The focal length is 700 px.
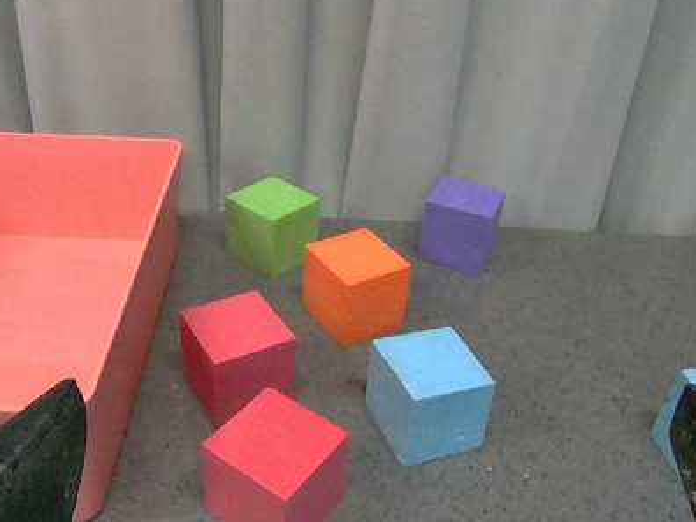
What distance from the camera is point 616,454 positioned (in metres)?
0.48

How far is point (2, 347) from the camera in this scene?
512 mm

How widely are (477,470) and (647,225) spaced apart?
0.42m

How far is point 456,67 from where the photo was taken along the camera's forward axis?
2.129 feet

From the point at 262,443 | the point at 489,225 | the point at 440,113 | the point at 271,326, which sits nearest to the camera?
the point at 262,443

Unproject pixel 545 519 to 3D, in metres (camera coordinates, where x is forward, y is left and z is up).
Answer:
(0.427, -0.119, -0.157)

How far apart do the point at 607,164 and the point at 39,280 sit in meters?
0.55

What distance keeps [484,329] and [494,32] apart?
10.64 inches

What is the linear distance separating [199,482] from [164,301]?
0.20 m

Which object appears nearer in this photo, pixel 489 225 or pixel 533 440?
pixel 533 440

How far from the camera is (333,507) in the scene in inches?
16.34

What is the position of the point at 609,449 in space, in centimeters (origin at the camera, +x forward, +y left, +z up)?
(48.2, -17.7, -12.8)

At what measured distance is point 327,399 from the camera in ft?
1.63

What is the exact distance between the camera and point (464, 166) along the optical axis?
2.343ft

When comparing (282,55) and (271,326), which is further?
(282,55)

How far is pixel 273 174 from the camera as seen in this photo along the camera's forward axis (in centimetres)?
69.5

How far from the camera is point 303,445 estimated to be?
0.38 m

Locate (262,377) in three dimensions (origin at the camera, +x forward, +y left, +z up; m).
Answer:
(0.460, 0.057, -0.077)

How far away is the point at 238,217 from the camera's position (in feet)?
2.04

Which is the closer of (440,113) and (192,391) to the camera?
(192,391)

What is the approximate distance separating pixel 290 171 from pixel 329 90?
8.6cm

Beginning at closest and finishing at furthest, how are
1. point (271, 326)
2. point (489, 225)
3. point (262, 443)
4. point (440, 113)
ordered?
point (262, 443)
point (271, 326)
point (489, 225)
point (440, 113)

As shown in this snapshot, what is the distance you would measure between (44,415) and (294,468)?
296 mm
